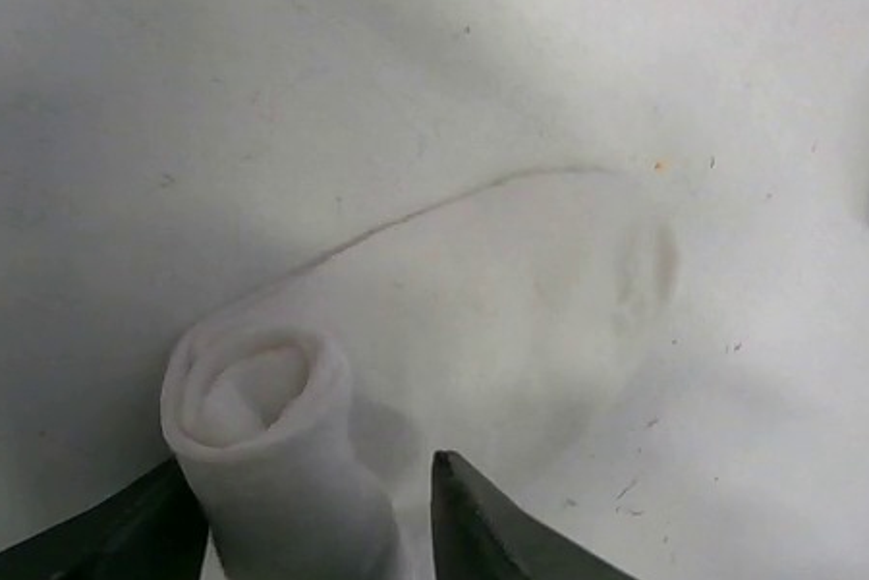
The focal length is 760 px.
The small roll at (280,466) is fixed in place; which horizontal direction should the plain white sock at (503,312) be shifted to reach it? left
which way does the small roll at (280,466) move in the image to get to the plain white sock at (503,312), up or down? up
